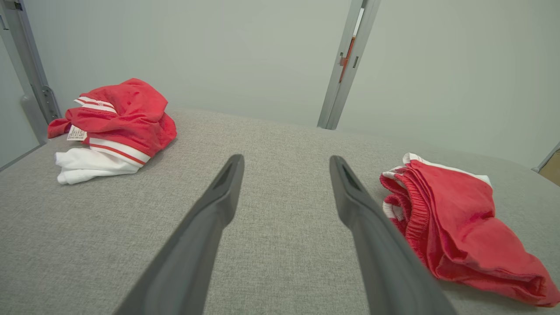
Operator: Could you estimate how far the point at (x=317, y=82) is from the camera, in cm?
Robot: about 71.2 centimetres
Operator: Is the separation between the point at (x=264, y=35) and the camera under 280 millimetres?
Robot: no
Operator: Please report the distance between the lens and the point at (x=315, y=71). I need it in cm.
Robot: about 69.4 centimetres
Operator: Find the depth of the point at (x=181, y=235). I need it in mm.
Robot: about 64 millimetres
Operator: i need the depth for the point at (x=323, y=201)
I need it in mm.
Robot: about 267 millimetres
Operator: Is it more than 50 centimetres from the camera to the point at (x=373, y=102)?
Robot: yes
